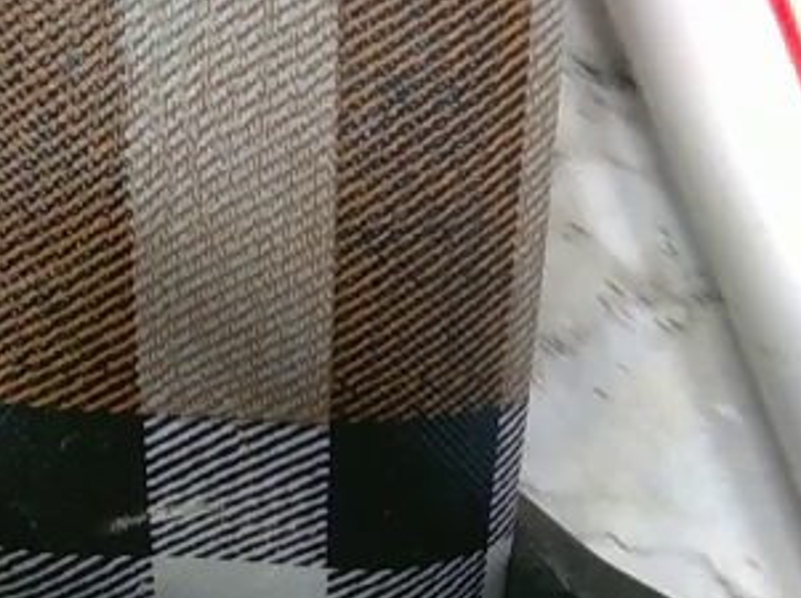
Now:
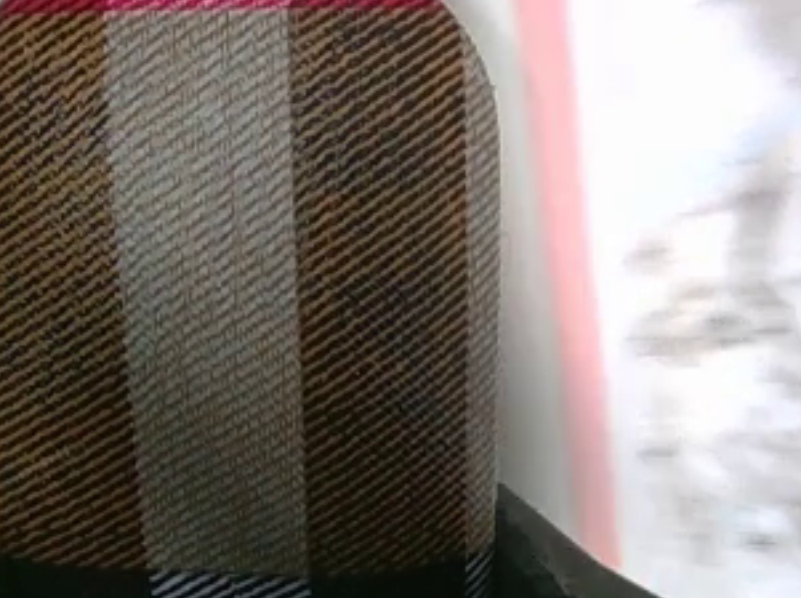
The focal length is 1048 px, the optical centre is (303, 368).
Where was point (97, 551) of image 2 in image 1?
moved
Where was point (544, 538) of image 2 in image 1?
on the gripper
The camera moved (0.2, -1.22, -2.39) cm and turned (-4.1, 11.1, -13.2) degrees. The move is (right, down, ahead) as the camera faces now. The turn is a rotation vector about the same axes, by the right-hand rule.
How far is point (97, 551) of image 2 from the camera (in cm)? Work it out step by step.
In image 1: it moved, so can't triangulate
Depth by eye ≈ 10.9 cm
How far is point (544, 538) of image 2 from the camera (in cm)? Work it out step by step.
In image 1: it moves with the camera, so can't triangulate
Depth by eye ≈ 11.8 cm
